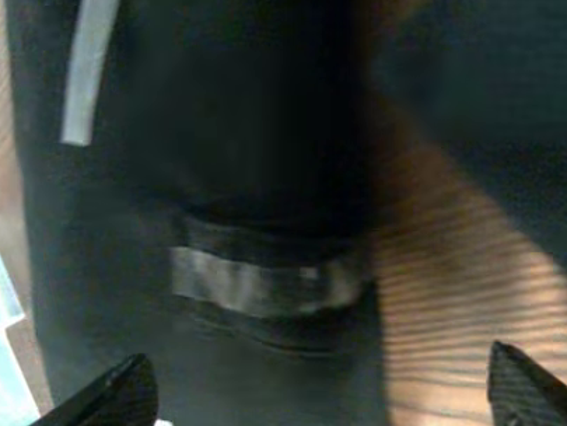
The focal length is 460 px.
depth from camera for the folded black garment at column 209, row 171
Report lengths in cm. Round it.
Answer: 10 cm
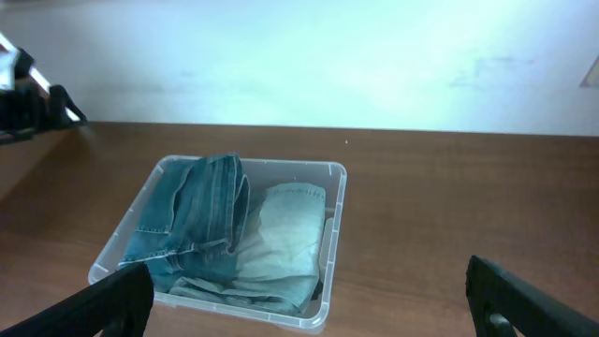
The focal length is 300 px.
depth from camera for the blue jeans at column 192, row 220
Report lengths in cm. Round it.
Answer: 52 cm
